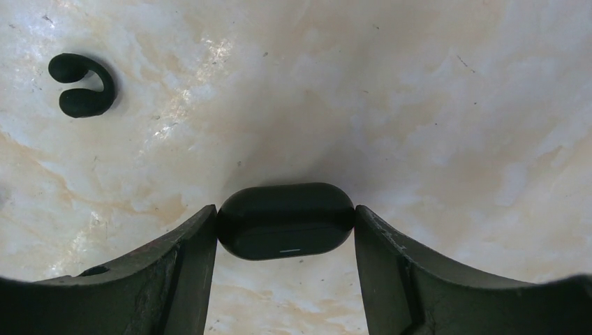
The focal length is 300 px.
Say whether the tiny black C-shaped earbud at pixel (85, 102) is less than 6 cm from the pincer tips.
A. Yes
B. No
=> B
